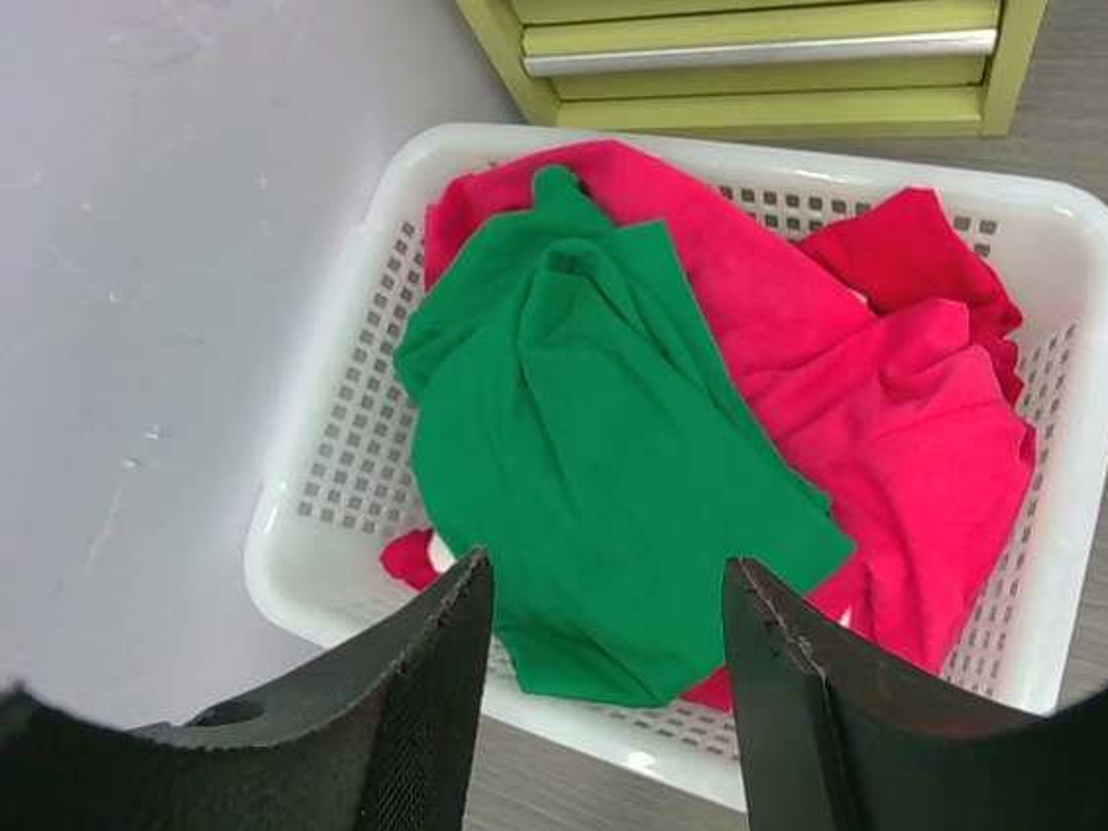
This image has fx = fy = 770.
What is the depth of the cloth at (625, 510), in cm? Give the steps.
Real size ≈ 22.5 cm
Opposite edges: (466, 243), (718, 665)
Size in the image = √((718 - 466)² + (665 - 243)²) = 492 px
Distance from the camera = focal length × real size / size in the image = 770 × 22.5 / 492 = 35.2 cm
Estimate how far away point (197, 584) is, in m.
0.360
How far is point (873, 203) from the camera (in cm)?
32.9
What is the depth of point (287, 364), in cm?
37.8
